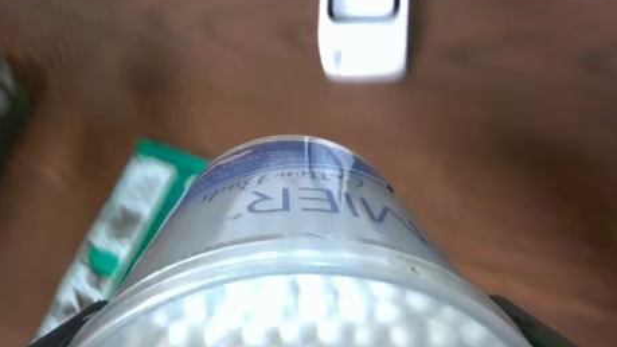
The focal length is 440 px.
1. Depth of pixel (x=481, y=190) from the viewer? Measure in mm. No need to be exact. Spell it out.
four hundred nineteen millimetres
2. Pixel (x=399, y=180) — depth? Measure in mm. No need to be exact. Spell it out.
four hundred thirty-six millimetres
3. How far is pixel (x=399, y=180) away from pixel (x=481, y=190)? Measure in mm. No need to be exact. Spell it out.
seventy-seven millimetres
